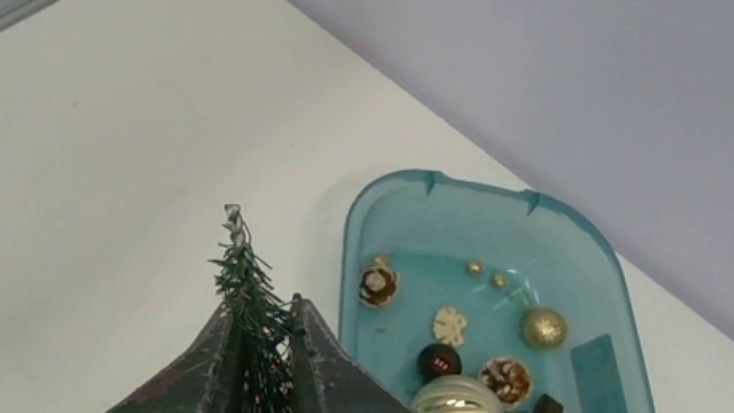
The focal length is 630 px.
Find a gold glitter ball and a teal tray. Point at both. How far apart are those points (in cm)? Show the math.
Gold glitter ball: pixel (545, 328), depth ≈ 56.2 cm
Teal tray: pixel (431, 220), depth ≈ 57.9 cm
Gap across the image ≈ 13.8 cm
Depth gap = 57.9 - 56.2 = 1.7 cm
Straight-line distance = √(gap across the image² + depth gap²) = √(13.8² + 1.7²) = 13.9 cm
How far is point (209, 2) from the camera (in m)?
0.714
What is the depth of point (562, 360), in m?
0.565
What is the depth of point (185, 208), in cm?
57.7
